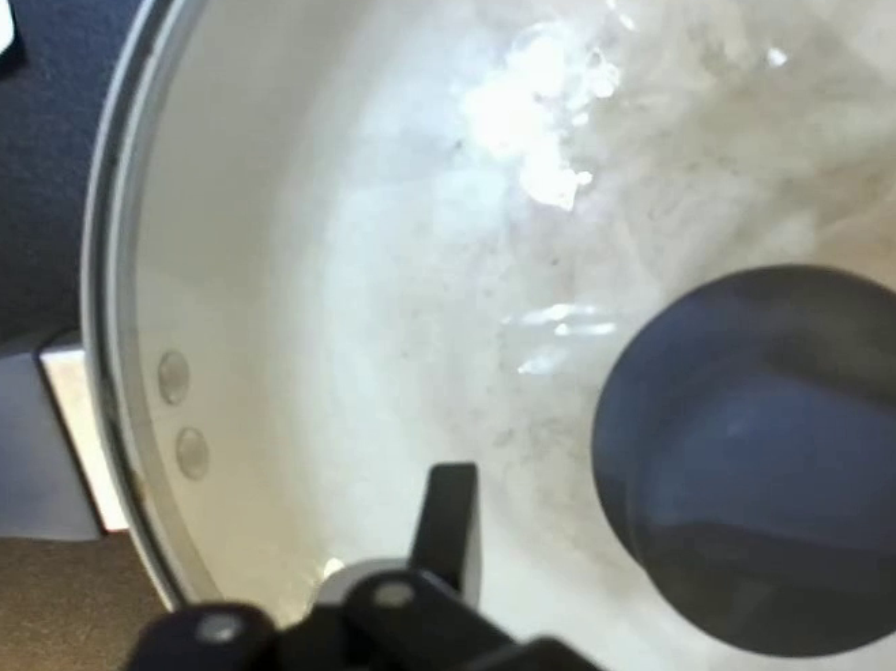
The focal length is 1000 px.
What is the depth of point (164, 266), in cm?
20.9
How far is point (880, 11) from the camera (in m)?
0.235
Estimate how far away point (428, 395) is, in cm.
27.3
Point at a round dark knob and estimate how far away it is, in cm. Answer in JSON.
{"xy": [790, 441], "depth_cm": 14.7}
